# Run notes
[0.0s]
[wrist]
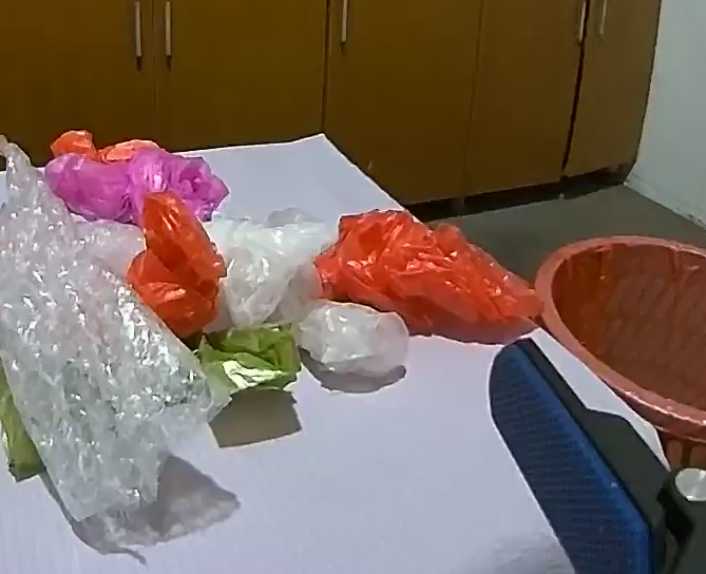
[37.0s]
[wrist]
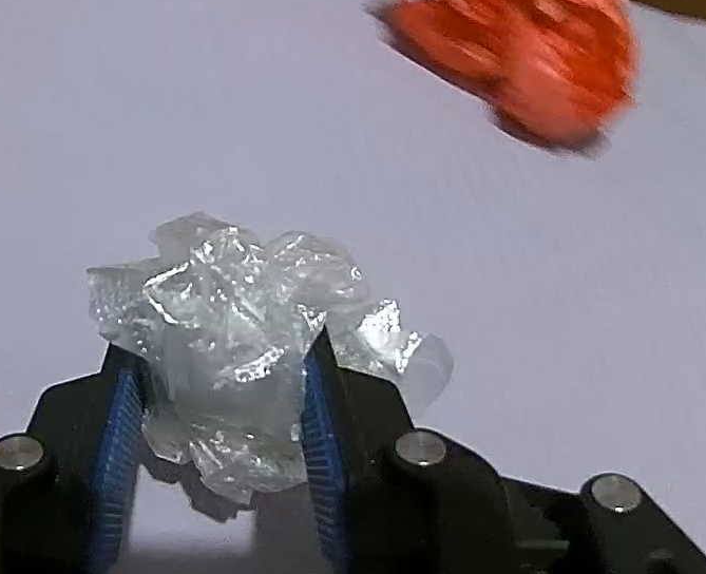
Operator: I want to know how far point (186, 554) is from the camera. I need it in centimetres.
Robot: The camera is 12.8 cm from point (186, 554).
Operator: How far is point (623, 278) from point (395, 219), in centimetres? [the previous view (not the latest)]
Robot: Straight line: 29.0 cm.
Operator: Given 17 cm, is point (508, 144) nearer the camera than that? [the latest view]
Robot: No.
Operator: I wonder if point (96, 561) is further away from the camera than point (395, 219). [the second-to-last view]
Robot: No.
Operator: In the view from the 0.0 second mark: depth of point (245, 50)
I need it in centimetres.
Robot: 122.1 cm.
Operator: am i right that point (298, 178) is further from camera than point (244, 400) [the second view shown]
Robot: Yes.
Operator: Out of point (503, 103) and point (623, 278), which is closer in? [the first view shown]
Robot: Point (623, 278) is nearer the lens.
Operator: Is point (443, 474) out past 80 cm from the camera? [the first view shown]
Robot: No.
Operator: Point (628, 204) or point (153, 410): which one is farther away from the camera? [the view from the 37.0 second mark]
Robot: Point (628, 204) is deeper.
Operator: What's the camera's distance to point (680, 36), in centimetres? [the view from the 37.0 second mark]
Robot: It's roughly 37.3 cm from the lens.
